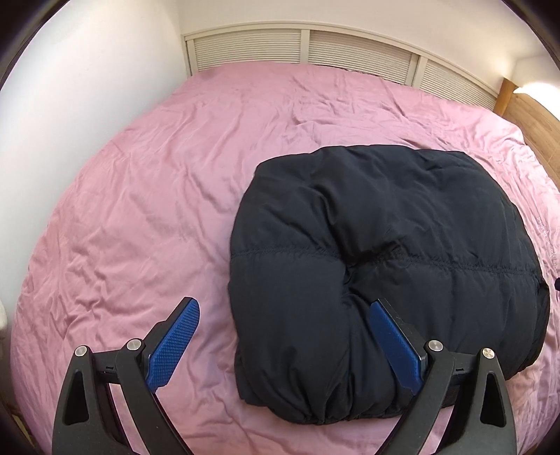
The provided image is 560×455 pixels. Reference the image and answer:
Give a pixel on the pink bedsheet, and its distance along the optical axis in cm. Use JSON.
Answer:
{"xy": [140, 210], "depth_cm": 32.3}

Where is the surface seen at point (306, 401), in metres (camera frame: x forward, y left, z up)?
(0.144, -0.019, -0.137)

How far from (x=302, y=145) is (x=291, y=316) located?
39.1 centimetres

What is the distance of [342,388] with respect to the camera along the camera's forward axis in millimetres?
143

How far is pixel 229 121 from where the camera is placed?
495mm

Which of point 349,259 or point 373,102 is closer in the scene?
point 349,259

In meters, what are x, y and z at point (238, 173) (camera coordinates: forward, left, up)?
(0.380, 0.083, 0.119)

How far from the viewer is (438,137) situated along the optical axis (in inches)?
21.57

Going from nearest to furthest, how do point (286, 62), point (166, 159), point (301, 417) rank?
point (301, 417)
point (166, 159)
point (286, 62)

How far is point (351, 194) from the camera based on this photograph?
0.20m

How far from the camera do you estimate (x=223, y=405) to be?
19.5 cm

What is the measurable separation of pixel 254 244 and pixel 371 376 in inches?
6.29

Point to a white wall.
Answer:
[70, 105]

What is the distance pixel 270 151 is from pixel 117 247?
35.1cm

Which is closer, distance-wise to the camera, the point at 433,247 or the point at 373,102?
the point at 433,247

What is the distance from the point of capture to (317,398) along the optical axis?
0.464ft

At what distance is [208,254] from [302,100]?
58.3cm

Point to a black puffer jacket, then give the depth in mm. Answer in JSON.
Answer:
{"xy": [385, 252], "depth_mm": 175}

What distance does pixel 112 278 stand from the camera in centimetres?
25.6

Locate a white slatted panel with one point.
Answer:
(298, 49)

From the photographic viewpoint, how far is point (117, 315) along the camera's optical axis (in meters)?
0.23
